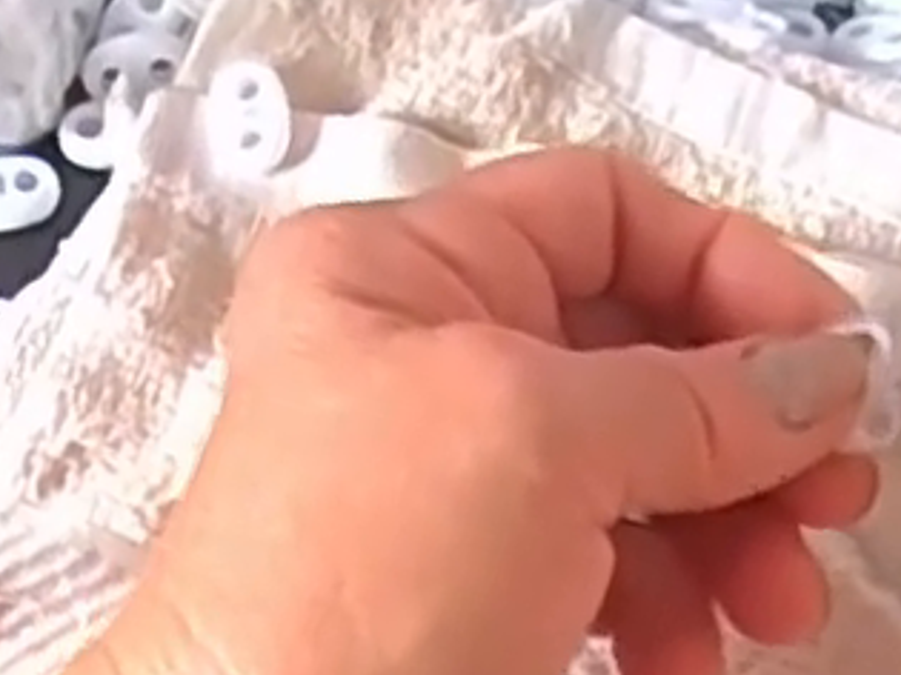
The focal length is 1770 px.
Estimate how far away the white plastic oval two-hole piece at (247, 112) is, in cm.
34.2
